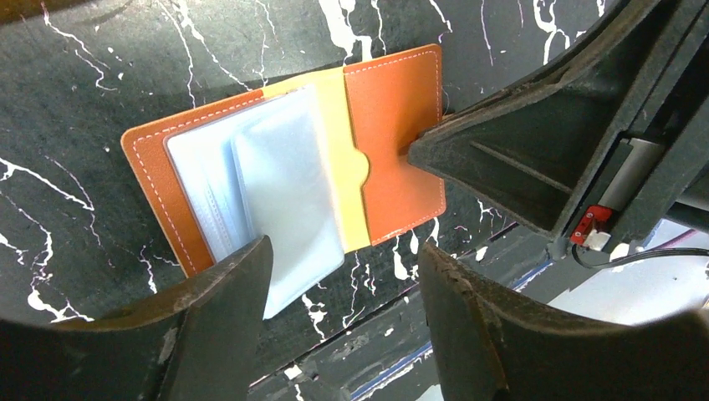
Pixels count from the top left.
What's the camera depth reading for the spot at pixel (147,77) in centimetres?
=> Roughly 14.1 centimetres.
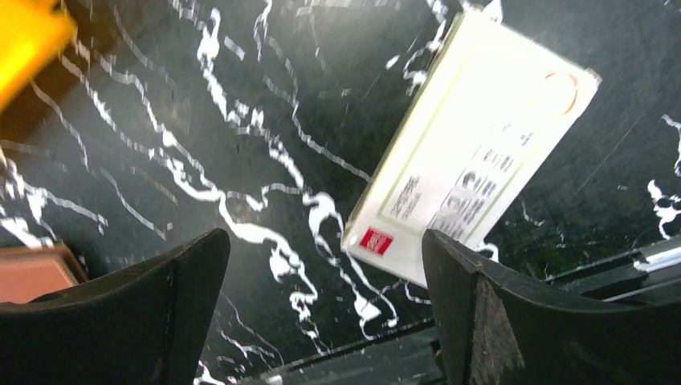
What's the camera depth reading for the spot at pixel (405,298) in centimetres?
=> Roughly 21.6 centimetres.
